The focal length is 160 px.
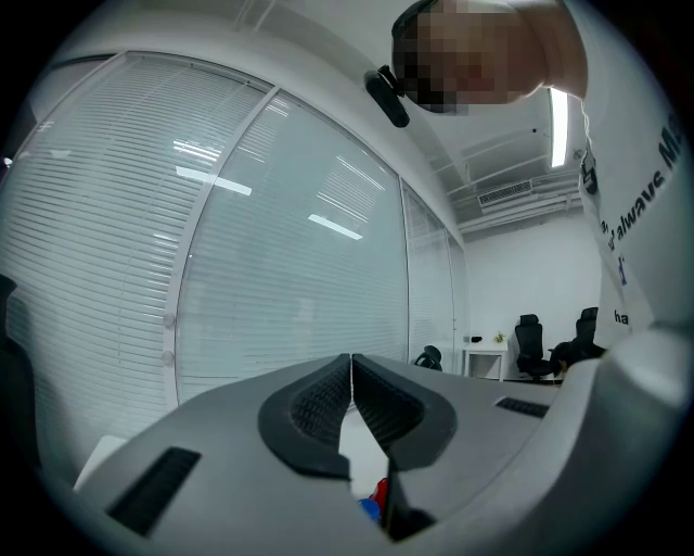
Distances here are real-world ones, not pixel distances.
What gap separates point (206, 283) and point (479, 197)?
3.13 meters

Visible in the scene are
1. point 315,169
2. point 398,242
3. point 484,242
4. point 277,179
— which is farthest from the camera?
point 484,242

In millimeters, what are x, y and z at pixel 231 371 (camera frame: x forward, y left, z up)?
(363, 324, -269)

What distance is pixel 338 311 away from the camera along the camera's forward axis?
63.8 cm

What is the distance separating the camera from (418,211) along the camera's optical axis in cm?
132.4

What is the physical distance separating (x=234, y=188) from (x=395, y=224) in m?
0.90

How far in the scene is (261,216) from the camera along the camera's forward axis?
0.49 metres

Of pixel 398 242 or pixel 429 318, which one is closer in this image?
pixel 398 242

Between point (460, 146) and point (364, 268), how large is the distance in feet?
7.97

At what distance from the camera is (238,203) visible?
0.44 metres

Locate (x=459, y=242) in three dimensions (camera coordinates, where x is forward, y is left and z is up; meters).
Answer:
(2.300, -1.787, 0.531)

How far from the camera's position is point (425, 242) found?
1299 mm

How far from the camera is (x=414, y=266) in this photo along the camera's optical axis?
108.8 cm

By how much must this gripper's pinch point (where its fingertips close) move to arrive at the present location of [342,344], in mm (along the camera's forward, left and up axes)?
(511, 29, -220)

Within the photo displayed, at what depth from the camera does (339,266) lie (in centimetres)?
67.5

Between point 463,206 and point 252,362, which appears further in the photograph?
point 463,206

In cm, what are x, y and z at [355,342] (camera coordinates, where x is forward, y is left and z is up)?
(66.4, -3.2, -28.3)

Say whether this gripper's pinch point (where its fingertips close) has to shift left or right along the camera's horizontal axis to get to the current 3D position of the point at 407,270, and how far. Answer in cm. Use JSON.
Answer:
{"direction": "right", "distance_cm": 37.6}

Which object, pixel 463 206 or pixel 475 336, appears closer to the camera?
pixel 475 336

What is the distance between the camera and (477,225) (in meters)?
2.23

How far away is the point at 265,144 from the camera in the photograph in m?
0.51

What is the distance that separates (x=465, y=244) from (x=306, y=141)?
3.06 metres

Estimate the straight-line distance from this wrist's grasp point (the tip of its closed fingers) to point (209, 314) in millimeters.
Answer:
451

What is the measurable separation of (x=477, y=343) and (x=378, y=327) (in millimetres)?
2308

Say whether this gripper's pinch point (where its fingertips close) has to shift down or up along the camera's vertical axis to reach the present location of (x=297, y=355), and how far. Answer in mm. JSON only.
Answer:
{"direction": "down", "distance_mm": 214}

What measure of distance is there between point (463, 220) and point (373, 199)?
2621 mm

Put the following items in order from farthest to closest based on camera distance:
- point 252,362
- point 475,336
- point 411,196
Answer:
1. point 475,336
2. point 411,196
3. point 252,362
